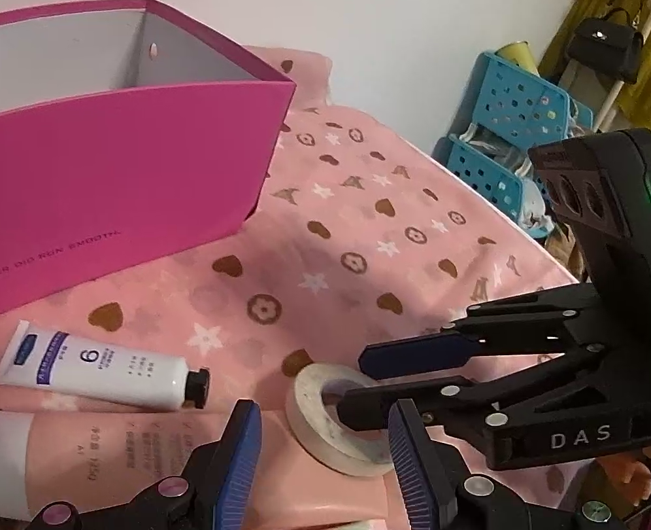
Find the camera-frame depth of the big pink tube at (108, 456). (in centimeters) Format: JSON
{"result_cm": 11.0}

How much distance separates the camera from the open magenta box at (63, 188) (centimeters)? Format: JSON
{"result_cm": 14.6}

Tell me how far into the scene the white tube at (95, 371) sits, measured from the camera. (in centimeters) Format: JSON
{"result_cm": 14.1}

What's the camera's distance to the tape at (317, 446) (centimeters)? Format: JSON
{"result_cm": 14.2}

